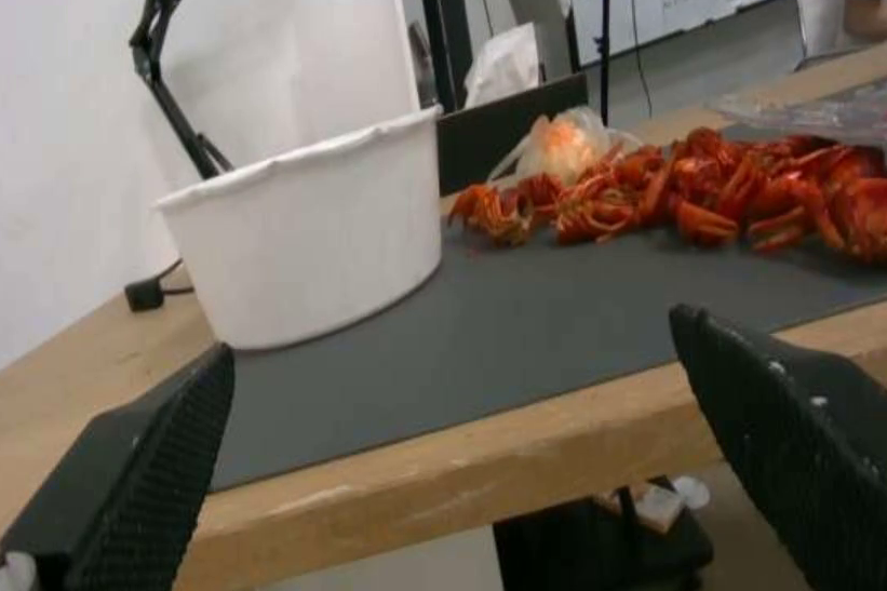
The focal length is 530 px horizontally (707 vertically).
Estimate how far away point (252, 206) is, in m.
0.32
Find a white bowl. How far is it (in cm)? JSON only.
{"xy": [298, 243], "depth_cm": 33.3}
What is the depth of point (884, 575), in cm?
6.7
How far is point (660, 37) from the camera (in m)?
2.45
